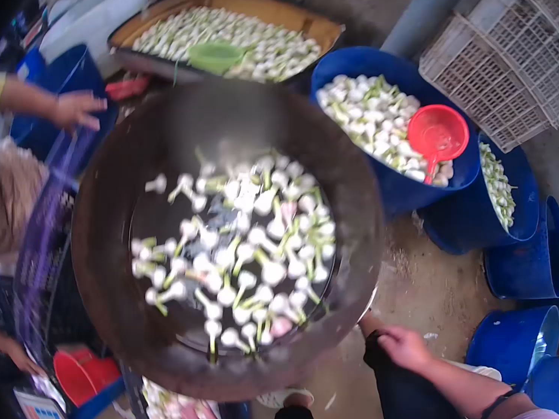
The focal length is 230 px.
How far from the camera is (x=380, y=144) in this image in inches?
27.73

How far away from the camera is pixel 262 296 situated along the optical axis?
0.539 meters

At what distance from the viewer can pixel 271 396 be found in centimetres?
67.6

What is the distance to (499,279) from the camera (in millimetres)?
837

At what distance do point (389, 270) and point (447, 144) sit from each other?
593 mm

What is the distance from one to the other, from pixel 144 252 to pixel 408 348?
634mm

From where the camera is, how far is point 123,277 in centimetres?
48.0

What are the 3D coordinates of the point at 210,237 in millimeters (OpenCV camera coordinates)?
(-172, 67, 555)

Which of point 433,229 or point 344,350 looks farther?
point 433,229

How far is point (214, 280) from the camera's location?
1.733 feet

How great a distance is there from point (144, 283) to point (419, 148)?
969mm

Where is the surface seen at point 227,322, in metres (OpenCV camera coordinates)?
(-0.136, 0.275, 0.512)

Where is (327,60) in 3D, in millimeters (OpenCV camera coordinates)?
(140, -480, 621)

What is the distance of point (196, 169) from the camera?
59.7cm

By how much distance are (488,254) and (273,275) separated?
1292 mm

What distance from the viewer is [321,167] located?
1.937 ft

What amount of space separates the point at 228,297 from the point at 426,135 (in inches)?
34.17

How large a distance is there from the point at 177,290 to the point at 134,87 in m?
1.097

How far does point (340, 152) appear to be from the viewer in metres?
0.458
